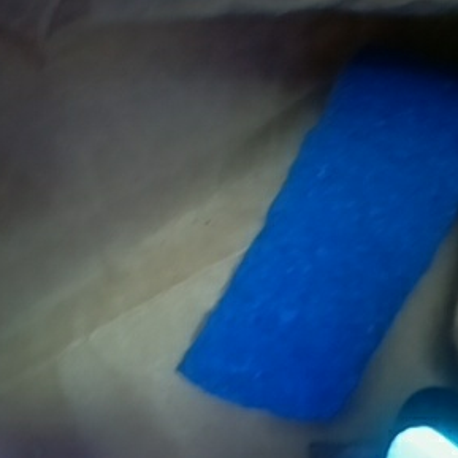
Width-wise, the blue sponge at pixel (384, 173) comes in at 2.6 centimeters.
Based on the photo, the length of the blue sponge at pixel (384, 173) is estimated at 6.7 centimeters.
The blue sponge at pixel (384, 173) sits 8.6 centimeters from the camera.
